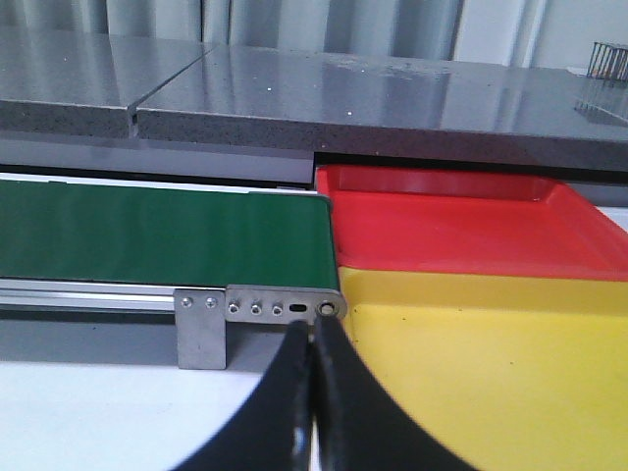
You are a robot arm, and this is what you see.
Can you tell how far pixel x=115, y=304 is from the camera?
12.6 in
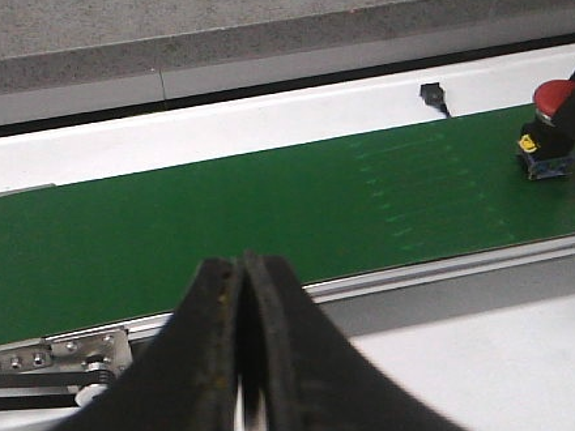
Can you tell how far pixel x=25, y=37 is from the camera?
25.5 in
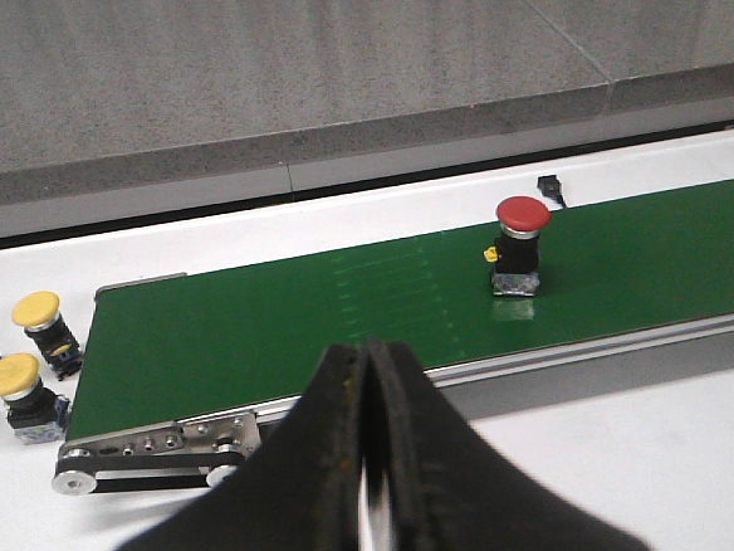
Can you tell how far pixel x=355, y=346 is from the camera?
18.3 in
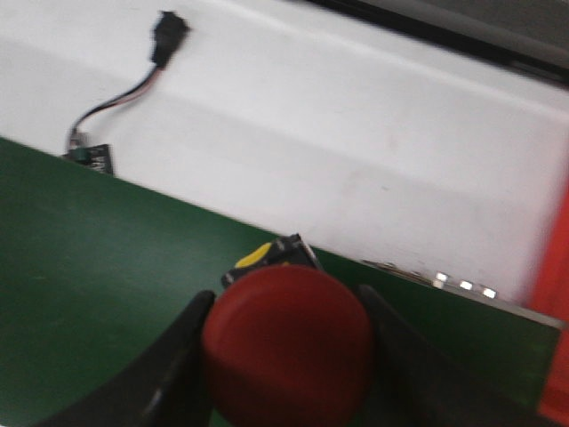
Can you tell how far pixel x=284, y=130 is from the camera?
12.8 in
